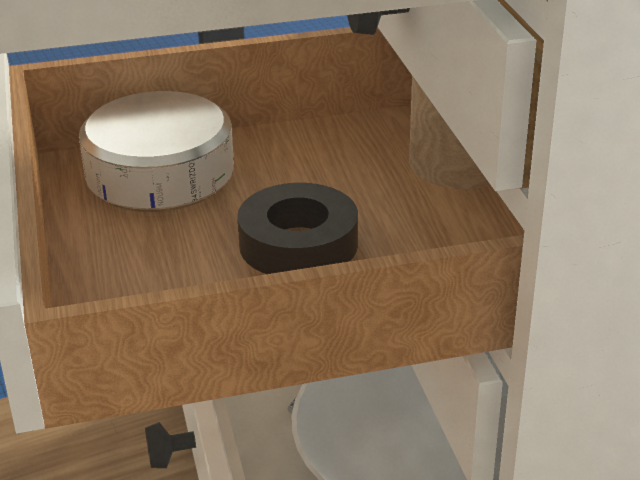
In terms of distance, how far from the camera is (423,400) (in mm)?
759

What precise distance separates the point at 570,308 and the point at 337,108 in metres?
0.269

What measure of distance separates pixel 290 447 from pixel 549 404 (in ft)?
0.793

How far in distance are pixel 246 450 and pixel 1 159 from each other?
267mm

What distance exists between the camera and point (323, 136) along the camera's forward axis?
70.6cm

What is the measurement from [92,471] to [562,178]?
0.408m

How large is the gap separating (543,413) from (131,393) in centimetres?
18.8

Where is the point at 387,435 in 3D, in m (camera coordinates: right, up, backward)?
(0.043, -0.124, -0.734)

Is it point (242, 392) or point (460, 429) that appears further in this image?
point (460, 429)

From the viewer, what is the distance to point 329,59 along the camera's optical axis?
70.7cm

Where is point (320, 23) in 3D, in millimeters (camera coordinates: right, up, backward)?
(1, 565, -3035)

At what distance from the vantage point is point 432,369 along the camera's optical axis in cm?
62.2

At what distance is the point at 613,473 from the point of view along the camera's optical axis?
1.871 feet

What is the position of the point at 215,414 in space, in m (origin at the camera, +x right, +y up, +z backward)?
(-0.059, -0.099, -0.661)

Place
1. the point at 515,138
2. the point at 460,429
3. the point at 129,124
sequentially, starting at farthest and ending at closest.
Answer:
the point at 129,124 > the point at 460,429 > the point at 515,138

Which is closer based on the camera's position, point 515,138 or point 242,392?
point 515,138

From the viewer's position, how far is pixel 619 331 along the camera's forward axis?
518 millimetres

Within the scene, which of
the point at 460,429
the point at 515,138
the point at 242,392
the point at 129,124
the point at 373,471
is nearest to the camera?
the point at 515,138

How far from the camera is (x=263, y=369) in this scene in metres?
0.513

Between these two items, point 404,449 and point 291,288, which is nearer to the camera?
point 291,288

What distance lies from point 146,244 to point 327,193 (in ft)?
0.325

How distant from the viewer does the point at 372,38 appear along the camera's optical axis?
0.706 metres

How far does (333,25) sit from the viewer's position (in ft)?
9.918
